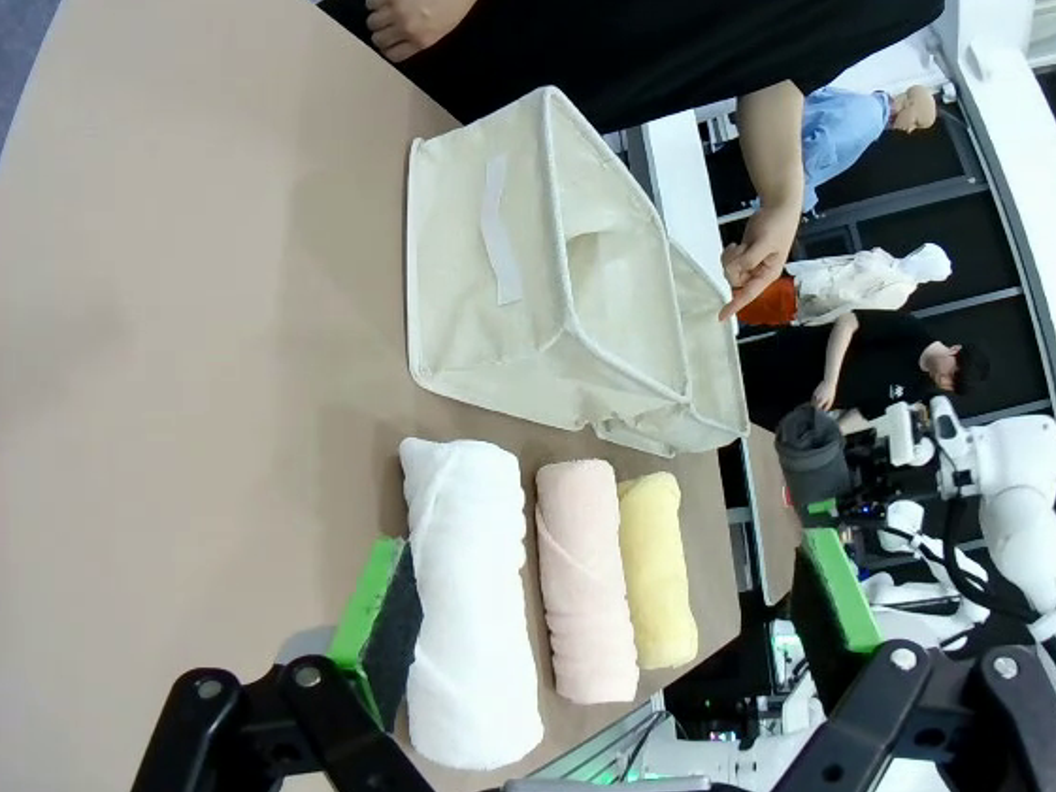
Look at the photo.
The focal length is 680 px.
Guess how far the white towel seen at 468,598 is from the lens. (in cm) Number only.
38.8

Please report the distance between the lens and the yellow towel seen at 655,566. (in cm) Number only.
69.5

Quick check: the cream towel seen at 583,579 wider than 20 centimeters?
No

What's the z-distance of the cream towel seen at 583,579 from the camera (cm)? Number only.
55.2

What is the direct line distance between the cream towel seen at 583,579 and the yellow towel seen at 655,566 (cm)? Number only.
16.4

